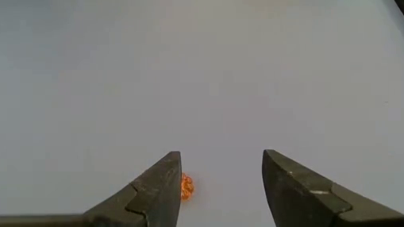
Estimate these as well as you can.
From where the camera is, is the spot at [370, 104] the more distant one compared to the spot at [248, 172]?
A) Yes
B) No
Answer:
A) Yes
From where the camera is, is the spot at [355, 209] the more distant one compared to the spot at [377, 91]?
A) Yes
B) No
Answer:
B) No
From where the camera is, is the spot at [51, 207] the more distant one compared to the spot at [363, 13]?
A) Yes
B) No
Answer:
B) No
